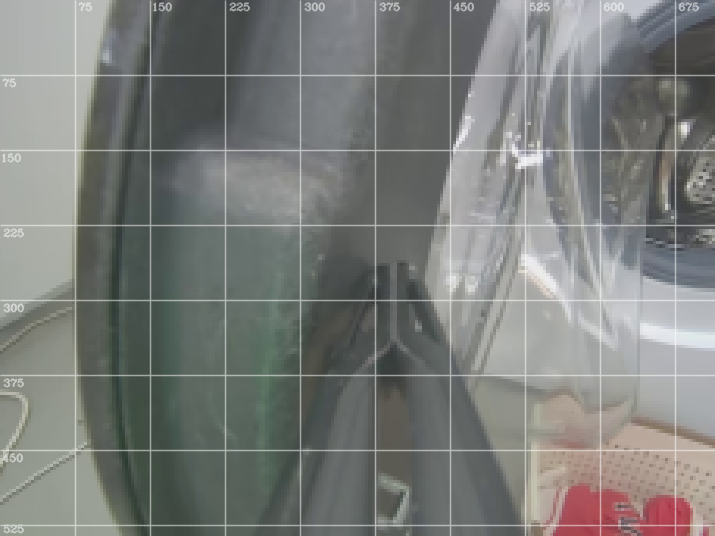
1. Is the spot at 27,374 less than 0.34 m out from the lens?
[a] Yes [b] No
b
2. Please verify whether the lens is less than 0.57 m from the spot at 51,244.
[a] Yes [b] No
b
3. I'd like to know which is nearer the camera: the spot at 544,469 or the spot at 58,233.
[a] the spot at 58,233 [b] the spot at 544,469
b
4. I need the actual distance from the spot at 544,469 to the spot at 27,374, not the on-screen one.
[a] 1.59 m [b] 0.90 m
b
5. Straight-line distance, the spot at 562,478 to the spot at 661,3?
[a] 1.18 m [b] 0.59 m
b
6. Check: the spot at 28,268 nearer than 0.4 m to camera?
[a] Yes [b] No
b
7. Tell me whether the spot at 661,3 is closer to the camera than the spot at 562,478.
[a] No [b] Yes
b
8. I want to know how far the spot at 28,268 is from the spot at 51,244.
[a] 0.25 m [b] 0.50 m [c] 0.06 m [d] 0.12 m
c
